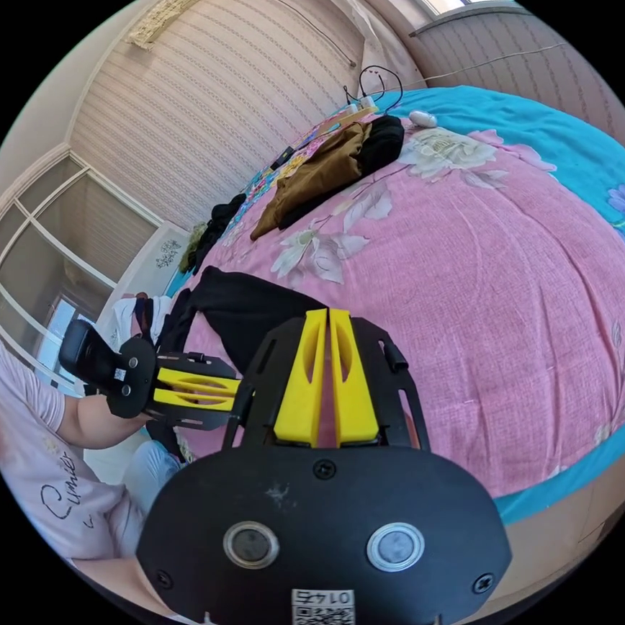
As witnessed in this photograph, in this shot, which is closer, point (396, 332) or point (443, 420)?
point (443, 420)

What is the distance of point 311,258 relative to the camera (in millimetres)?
230

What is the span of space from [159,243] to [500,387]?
234.9 centimetres

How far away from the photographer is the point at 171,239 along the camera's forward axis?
171.9 cm

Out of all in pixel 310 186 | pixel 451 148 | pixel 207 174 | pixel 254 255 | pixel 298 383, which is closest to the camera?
pixel 298 383

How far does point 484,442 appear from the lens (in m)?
0.06

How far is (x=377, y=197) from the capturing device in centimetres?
20.4

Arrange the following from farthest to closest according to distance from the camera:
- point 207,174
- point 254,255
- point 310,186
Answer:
point 207,174 → point 254,255 → point 310,186

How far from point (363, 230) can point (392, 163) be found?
13.8cm

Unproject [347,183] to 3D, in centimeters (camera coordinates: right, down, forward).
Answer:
(5.1, -19.7, 27.1)

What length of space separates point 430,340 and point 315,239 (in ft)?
0.63

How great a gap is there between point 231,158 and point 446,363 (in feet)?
6.57

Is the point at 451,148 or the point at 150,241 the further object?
the point at 150,241

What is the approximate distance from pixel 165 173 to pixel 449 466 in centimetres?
238.9

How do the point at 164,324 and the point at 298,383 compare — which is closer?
the point at 298,383

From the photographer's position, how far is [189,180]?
4.823 feet

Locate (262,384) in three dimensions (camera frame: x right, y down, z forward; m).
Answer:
(-0.020, 0.028, 0.075)

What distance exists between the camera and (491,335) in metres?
0.08

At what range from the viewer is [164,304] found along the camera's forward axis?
958mm

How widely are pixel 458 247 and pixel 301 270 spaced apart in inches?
6.47

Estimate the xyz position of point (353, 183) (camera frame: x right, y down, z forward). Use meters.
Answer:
(0.059, -0.190, 0.259)

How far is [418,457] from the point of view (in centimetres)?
4.3

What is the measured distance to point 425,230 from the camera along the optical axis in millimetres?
139
